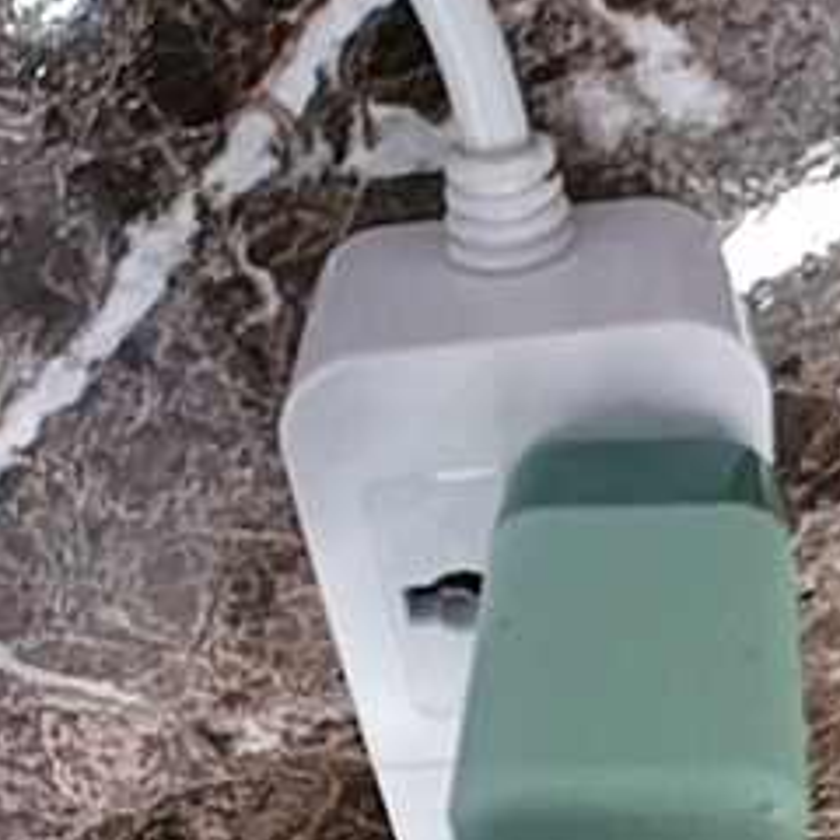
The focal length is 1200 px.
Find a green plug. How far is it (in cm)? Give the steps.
Location: (631, 750)
Edges: (460, 749), (806, 749)
Size in the image = 806 - 460 = 346 px
Actual size ≈ 2.5 cm
Depth = focal length × actual size / size in the image = 1200 × 2.5 / 346 = 8.7 cm
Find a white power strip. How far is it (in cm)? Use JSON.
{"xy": [439, 372], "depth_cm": 11.2}
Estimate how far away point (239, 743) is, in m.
0.176
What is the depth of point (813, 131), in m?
0.135
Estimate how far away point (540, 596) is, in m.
0.094
